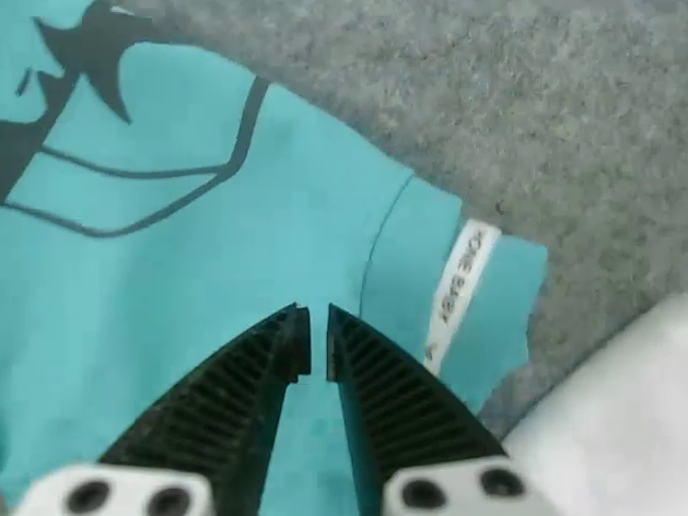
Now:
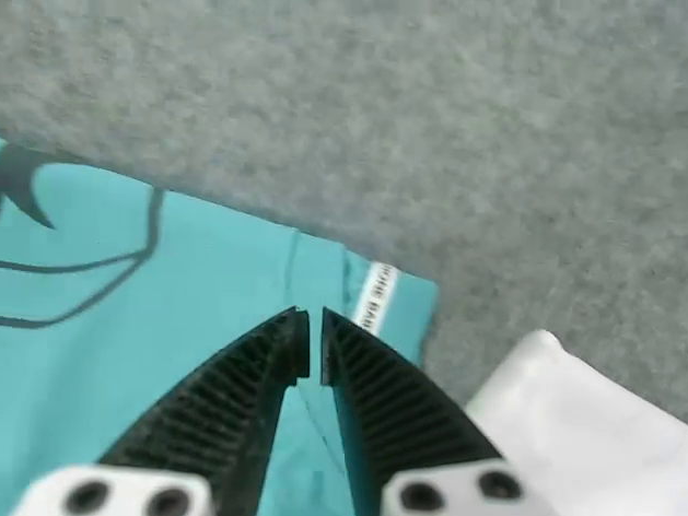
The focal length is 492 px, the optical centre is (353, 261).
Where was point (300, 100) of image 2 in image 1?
out of view
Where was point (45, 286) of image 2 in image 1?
[112, 191]
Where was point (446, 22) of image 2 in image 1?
out of view
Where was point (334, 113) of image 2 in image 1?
out of view
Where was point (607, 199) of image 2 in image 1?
out of view
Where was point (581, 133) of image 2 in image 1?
out of view
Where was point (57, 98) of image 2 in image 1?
out of view
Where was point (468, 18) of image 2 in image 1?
out of view
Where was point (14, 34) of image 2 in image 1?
out of view
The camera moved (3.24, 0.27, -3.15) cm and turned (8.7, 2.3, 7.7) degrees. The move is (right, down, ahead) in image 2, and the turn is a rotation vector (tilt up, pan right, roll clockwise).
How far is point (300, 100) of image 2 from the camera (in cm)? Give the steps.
Match in image 1: out of view, so can't triangulate
Depth ≈ 18.9 cm
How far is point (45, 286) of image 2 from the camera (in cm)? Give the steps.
Match in image 1: (112, 191)
Lens distortion: small
Corrected for the turn = (112, 191) rotated by (-8.7, -2.3, -7.7) degrees = (86, 300)
Shift in x = 86 − 45 = 41 px
Pixels from centre = 86 − 353 = -267 px
Depth = (focal length × move right − pixels from centre × move ahead) / shift = (492 × 3.24 − (-267) × (-3.15)) / 41 = (1594.08 − 841.05) / 41 = 753.03 / 41 = 18.4 cm
